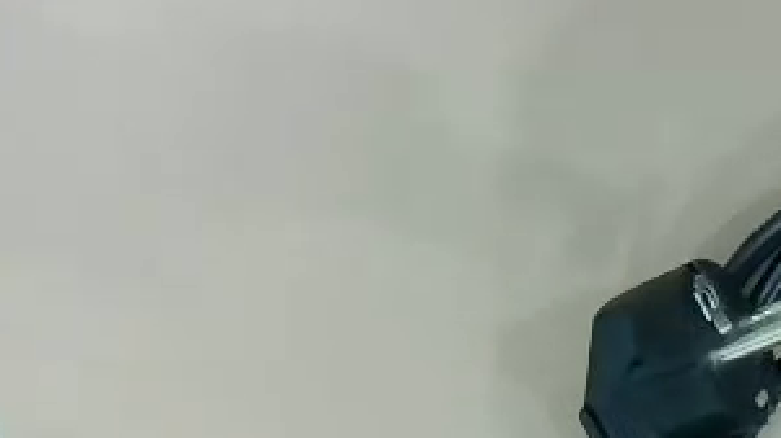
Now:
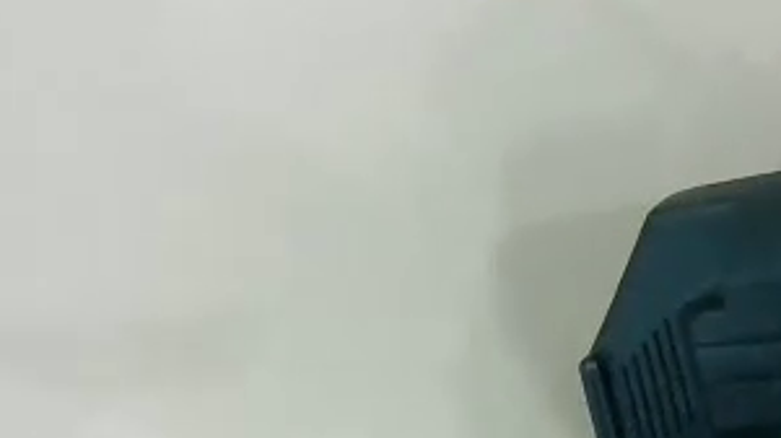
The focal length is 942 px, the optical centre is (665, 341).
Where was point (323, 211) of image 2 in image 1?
[409, 297]
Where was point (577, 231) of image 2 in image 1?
[589, 312]
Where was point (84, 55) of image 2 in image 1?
[223, 176]
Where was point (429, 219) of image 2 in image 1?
[487, 303]
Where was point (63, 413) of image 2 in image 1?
out of view
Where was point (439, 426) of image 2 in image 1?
out of view
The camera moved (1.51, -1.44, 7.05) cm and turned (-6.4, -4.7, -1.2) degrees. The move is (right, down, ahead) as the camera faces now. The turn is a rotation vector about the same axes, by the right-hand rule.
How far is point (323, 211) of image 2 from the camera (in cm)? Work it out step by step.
Same point in image 1: (409, 297)
Lens distortion: too large to triangulate
Depth by eye ≈ 15.0 cm
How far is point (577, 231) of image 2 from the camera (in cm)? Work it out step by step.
Same point in image 1: (589, 312)
Lens distortion: small
Without the rotation = (589, 312) rotated by (6.4, 4.7, 1.2) degrees = (668, 205)
Parallax in x = 668 - 577 = 91 px
Pixels from centre = 668 - 665 = 3 px
Depth = (focal length × move right - pixels from centre × move ahead) / parallax = (942 × 1.51 - 3 × 7.05) / 91 = (1422.42 - 21.15) / 91 = 1401.27 / 91 = 15.4 cm
